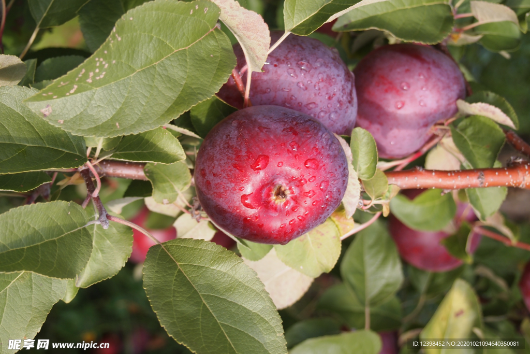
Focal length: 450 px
How far from the camera would you say the wilted leaf at (280, 280) is? Roughly is fine. Don't use digits.
=> Two hundred seventy-one millimetres.
Relative to the camera, is the apple with water droplets at (270, 173) nearer than the spot at pixel (400, 116)? Write 1 for yes and 0 for no.
=> 1
I'm trying to figure out if the spot at pixel (204, 286) or the thin twig at (361, 226) is closer to the camera. Which?
=> The spot at pixel (204, 286).
From the camera's point of view, is the spot at pixel (408, 6) more than 510 millimetres away? Write 1 for yes and 0 for no.
=> 0
